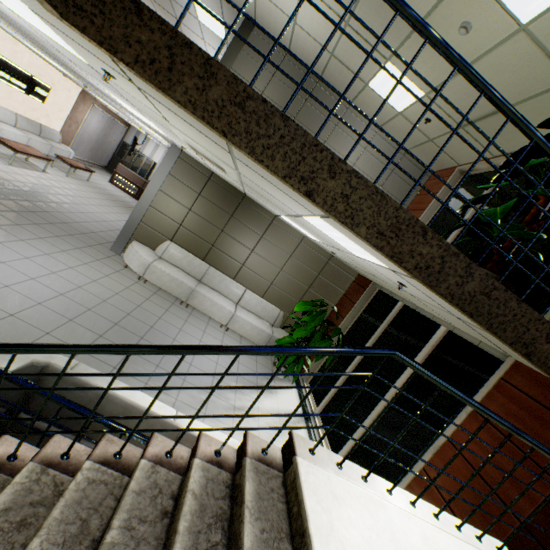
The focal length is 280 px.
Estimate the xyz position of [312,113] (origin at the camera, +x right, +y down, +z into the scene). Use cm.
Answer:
(97, -422, 717)

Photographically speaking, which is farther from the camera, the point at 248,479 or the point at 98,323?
the point at 98,323

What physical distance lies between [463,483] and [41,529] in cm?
282

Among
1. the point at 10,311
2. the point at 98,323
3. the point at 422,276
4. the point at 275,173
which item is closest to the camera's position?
the point at 275,173

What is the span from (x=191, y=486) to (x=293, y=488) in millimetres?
636

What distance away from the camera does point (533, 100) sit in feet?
13.9

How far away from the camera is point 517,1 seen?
328 cm

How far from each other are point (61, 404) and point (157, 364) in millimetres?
2606

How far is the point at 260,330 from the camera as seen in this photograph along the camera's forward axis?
24.3 ft

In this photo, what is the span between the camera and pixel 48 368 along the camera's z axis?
2.13m

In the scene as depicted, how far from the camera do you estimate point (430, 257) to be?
1.80 m

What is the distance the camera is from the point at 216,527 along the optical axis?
1.53 metres

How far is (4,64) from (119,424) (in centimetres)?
1316

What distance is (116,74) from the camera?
2.53m

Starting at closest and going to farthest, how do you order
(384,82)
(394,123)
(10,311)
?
(10,311)
(384,82)
(394,123)

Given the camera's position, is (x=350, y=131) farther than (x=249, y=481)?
Yes

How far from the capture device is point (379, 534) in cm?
171

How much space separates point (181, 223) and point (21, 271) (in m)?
3.62

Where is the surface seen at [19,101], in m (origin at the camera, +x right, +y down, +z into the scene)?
(-9.57, -6.48, 10.29)

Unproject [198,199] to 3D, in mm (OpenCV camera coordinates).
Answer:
(-2069, -2023, 7398)

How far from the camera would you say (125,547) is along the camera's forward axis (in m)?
1.37

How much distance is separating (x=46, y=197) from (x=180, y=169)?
4.28 meters

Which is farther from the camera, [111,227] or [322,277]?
[111,227]
